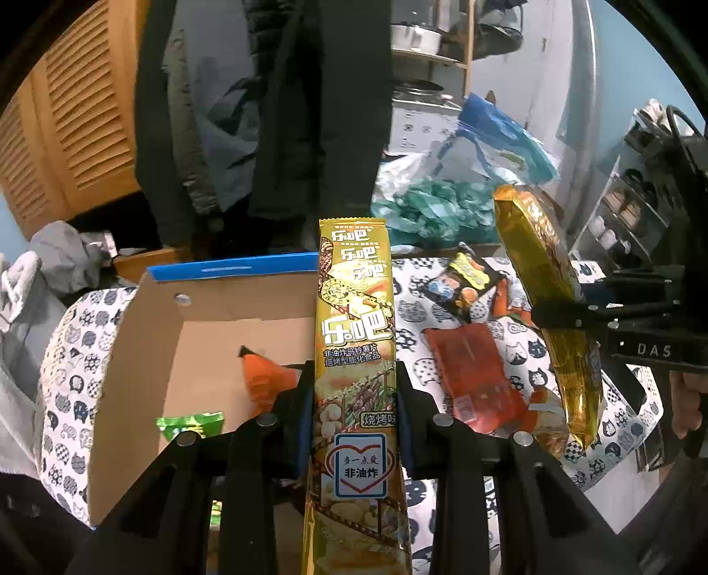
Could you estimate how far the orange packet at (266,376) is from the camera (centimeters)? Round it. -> 23 cm
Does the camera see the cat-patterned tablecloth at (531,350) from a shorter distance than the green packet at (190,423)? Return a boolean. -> false
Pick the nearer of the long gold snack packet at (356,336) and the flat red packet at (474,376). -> the long gold snack packet
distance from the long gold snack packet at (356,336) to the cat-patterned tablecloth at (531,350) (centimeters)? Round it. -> 37 cm
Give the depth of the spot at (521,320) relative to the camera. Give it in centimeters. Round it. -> 36 cm
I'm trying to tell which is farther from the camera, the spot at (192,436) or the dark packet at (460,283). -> the dark packet at (460,283)
